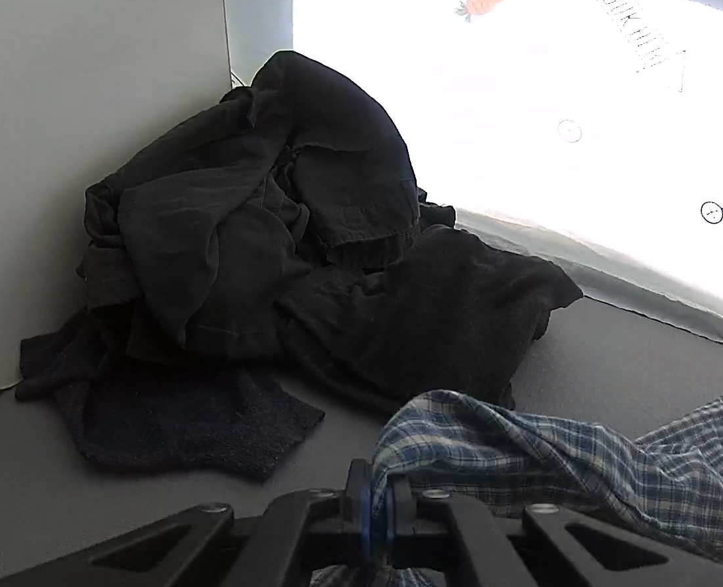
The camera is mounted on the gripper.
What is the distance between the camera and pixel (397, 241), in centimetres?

51.4 cm

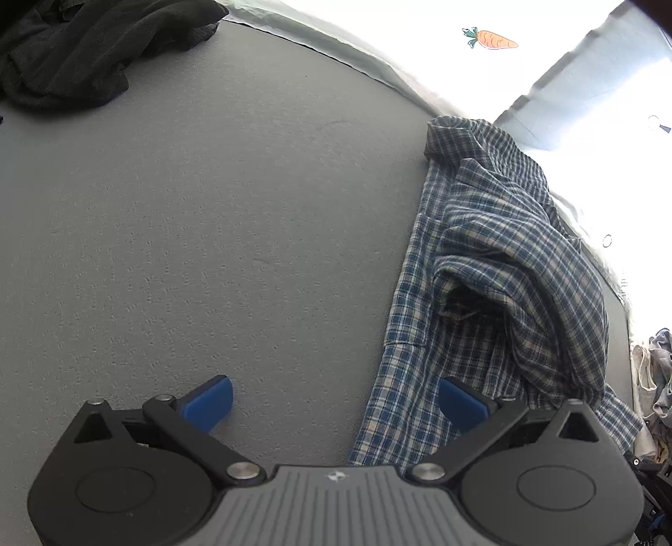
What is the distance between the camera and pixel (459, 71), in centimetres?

31.8 cm

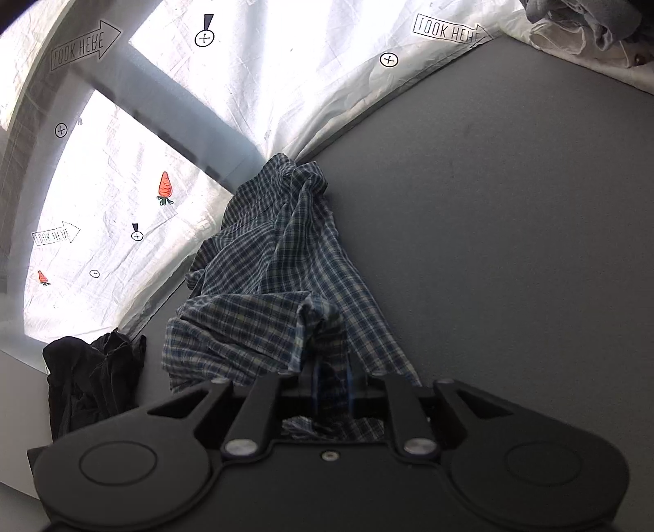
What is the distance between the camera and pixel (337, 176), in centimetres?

38.1 cm

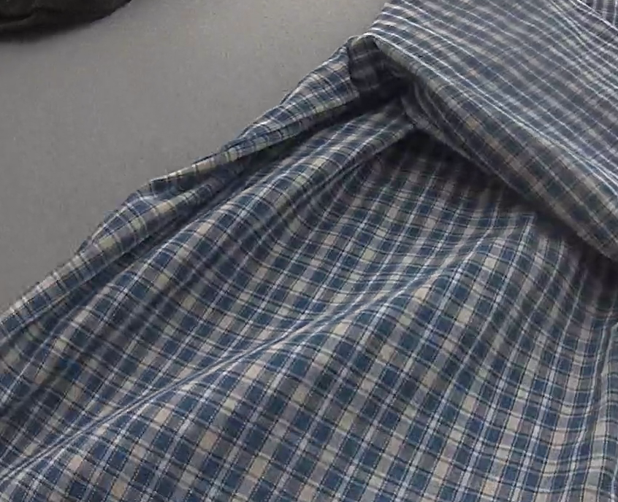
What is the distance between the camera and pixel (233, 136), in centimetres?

28.1 cm

